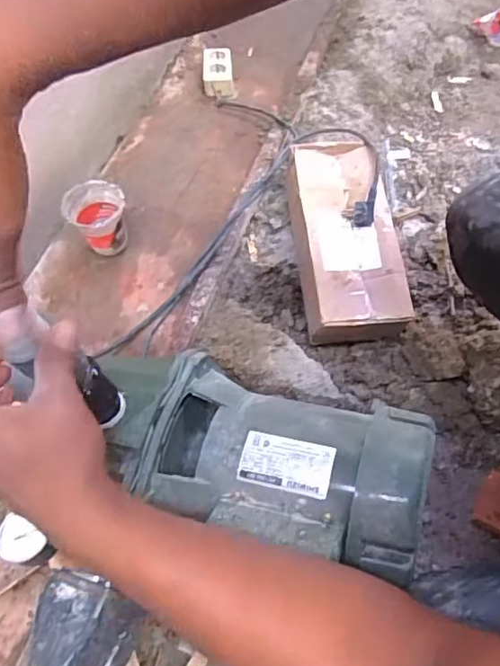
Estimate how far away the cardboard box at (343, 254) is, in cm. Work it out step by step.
Edges: (331, 140), (363, 342)
Actual size ≈ 33.4 cm
Apparent size = √((363 - 331)² + (342 - 140)²) = 205 px
Focal length ≈ 550 px
Distance = focal length × actual size / apparent size = 550 × 33.4 / 205 = 89.6 cm
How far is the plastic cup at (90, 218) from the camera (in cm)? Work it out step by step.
Edges: (100, 179), (100, 255)
Actual size ≈ 12.2 cm
Apparent size = 255 - 179 = 76 px
Distance = focal length × actual size / apparent size = 550 × 12.2 / 76 = 88.3 cm
